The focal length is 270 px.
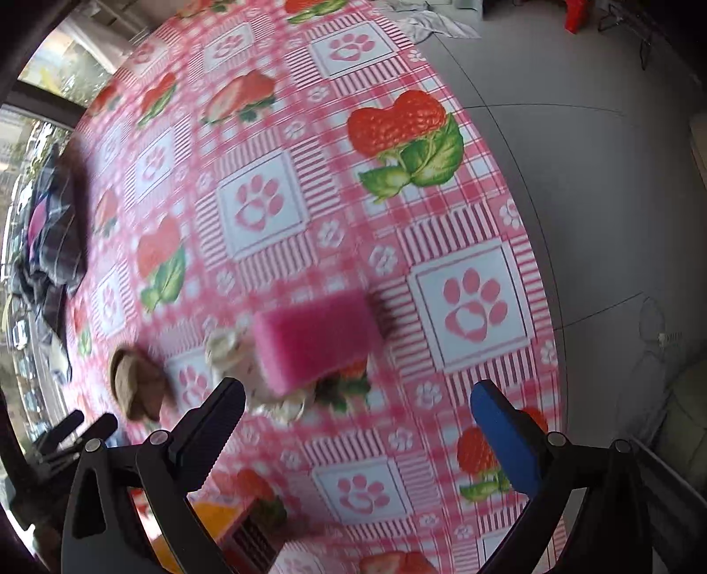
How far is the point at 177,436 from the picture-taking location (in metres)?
0.063

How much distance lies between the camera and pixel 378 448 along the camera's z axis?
18.4cm

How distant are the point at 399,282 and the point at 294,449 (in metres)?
0.156

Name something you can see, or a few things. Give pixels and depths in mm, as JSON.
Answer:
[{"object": "pink sponge", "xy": [316, 339], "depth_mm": 142}, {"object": "white cloth", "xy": [230, 349], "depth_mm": 144}]

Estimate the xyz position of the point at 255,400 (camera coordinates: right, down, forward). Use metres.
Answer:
(-0.059, 0.058, 0.145)

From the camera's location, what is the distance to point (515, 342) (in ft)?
0.528

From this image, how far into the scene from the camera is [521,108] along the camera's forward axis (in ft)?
2.086

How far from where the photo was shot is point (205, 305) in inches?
8.09

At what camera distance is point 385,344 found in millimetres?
181

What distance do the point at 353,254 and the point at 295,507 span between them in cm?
23.5

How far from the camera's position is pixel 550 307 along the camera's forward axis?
667 millimetres

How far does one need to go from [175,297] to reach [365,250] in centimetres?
17.8

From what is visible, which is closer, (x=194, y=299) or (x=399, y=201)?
(x=399, y=201)

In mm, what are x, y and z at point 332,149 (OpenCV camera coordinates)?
(-18, -114, 181)

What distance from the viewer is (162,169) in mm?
213

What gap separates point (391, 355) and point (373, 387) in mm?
26

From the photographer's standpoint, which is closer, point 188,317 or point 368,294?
point 368,294

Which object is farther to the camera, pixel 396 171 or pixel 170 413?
pixel 170 413
